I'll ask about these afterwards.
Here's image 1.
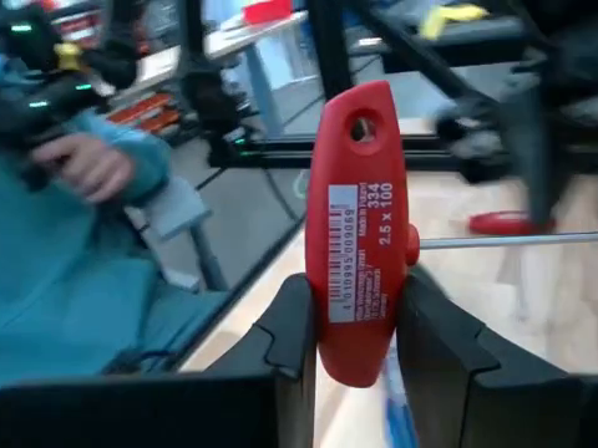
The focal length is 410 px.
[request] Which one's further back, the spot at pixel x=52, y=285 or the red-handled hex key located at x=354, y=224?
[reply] the spot at pixel x=52, y=285
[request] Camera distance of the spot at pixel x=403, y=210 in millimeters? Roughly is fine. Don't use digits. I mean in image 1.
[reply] ninety-one millimetres
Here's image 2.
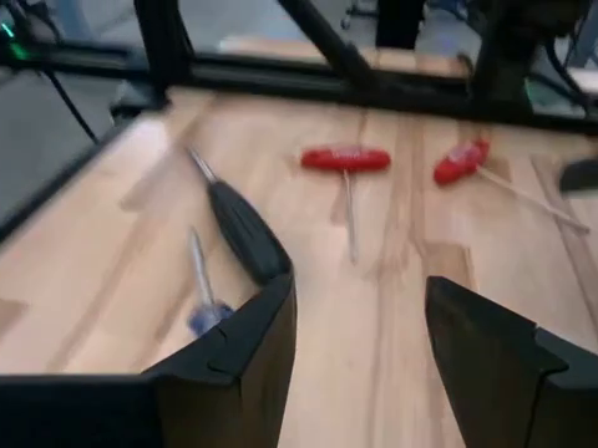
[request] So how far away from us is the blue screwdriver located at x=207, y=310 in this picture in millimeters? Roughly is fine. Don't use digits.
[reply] two hundred twenty millimetres
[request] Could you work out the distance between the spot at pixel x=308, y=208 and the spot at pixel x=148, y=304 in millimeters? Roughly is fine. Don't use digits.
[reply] one hundred thirty-one millimetres
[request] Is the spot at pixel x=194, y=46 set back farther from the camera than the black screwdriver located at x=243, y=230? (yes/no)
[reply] yes
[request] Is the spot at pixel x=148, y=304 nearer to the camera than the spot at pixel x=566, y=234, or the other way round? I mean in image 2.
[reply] the spot at pixel x=148, y=304
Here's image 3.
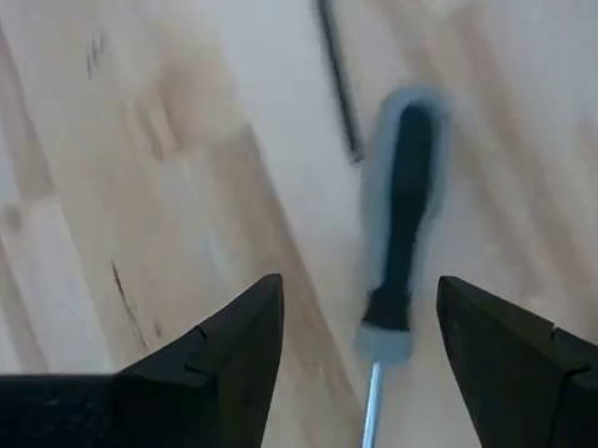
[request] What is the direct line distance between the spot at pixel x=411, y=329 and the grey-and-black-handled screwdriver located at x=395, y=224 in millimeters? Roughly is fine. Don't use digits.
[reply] forty-seven millimetres
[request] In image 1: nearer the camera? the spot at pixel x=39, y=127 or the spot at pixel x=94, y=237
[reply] the spot at pixel x=39, y=127
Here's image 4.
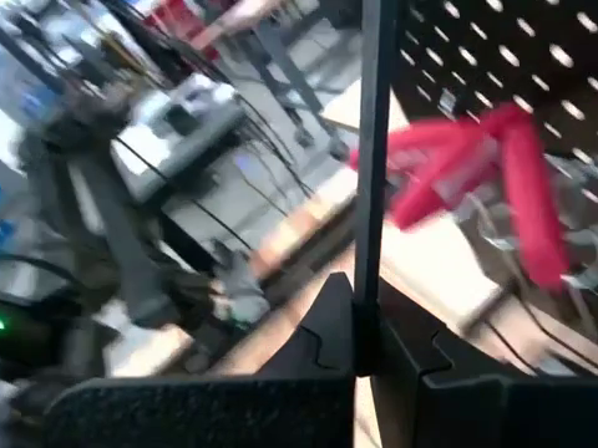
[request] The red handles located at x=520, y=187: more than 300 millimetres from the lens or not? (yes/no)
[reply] no
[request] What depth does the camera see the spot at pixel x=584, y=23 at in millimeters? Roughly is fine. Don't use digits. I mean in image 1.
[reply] one hundred eighty-three millimetres
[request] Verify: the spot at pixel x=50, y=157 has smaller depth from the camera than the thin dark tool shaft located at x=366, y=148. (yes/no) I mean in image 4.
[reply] no
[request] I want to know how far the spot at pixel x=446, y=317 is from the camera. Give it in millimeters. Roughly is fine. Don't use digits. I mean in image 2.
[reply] eighty-seven millimetres
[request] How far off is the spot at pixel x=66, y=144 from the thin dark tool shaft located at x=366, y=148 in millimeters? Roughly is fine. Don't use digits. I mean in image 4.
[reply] four hundred ninety-seven millimetres
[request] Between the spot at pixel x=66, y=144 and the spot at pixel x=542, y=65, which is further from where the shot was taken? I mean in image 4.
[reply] the spot at pixel x=66, y=144
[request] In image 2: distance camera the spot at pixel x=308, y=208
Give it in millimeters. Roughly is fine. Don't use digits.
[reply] three hundred eleven millimetres
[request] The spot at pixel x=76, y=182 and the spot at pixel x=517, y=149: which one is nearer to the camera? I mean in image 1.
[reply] the spot at pixel x=517, y=149
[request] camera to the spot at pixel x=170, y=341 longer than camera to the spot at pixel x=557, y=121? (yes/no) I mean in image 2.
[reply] no
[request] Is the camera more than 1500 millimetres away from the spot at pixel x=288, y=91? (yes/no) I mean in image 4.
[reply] yes
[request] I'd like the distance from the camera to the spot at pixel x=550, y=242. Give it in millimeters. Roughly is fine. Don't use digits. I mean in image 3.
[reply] one hundred fifty-six millimetres
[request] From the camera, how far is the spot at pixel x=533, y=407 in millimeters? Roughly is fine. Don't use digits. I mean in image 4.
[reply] thirty-three millimetres
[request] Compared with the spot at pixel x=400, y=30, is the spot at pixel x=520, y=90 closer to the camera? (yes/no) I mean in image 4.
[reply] yes
